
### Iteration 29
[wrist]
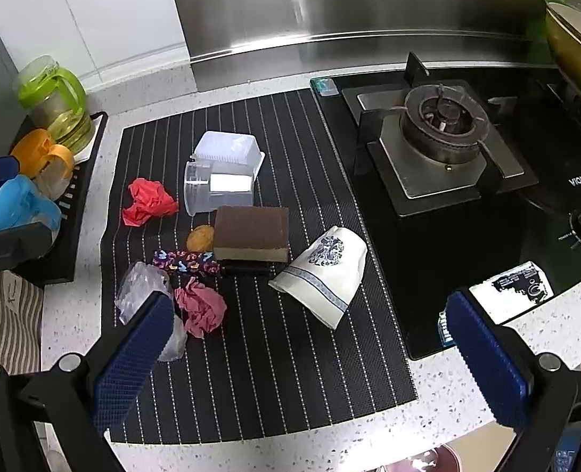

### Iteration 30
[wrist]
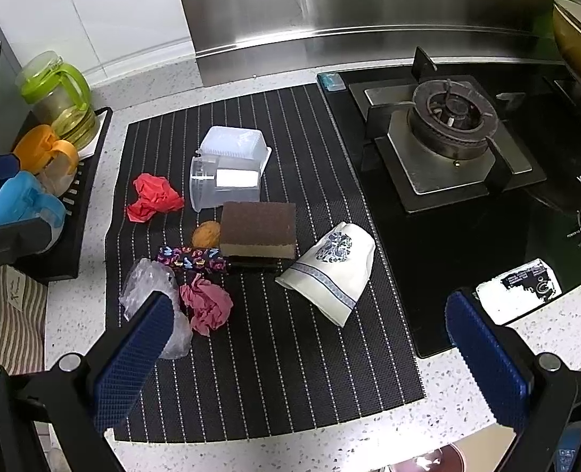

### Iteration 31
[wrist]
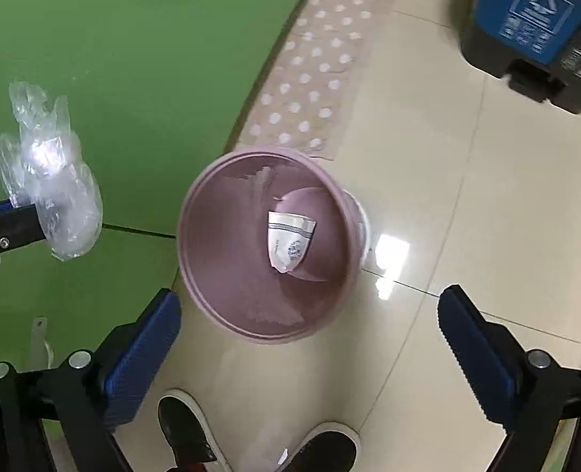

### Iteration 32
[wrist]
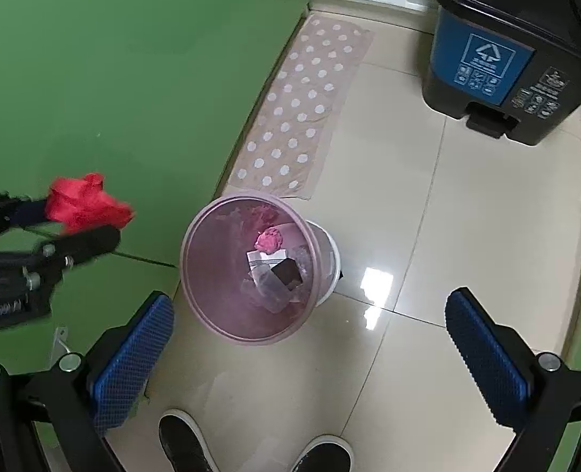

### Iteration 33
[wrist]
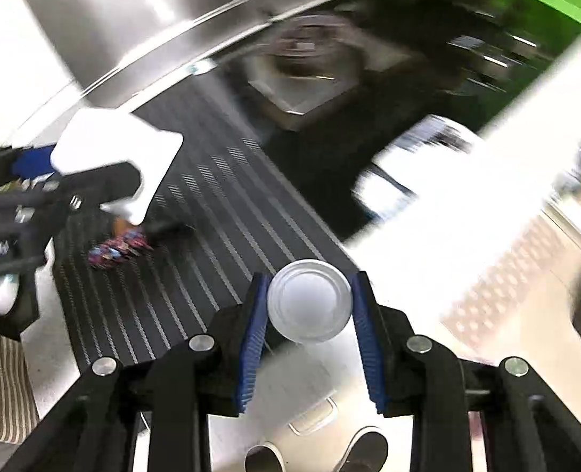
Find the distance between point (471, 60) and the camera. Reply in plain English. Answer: It's 35.9 cm away.
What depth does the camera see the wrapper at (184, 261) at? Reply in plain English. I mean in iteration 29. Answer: 31.5 cm or so.
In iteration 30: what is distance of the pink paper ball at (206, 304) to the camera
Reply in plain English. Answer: It's roughly 27.7 cm from the lens.
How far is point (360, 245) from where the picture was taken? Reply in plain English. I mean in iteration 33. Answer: It's 28.6 cm away.
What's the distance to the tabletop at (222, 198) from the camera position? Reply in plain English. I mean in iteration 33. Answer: I'd say 33.9 cm.
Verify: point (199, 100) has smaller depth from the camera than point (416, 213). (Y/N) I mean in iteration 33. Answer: N.
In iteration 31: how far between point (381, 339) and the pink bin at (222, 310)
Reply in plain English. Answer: I'd say 33.7 cm.
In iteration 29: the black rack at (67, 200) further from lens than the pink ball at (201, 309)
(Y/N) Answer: Y.
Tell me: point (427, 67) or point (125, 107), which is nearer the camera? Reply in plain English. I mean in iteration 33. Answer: Looks like point (427, 67).
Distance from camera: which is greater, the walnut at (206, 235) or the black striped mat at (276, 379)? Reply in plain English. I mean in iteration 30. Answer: The walnut is further.
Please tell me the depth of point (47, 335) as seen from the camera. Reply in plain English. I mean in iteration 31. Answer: Somewhere near 33.0 cm.
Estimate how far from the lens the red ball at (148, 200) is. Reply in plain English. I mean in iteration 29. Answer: Roughly 34.1 cm.
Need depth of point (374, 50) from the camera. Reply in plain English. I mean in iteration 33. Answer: 39.5 cm.
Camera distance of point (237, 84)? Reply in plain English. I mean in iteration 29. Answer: The camera is 48.0 cm from point (237, 84).
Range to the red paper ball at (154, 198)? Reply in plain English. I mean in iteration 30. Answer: Estimated at 33.9 cm.
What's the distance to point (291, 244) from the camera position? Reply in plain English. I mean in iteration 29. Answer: Its depth is about 34.2 cm.
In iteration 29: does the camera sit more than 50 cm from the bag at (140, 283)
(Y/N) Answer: N.
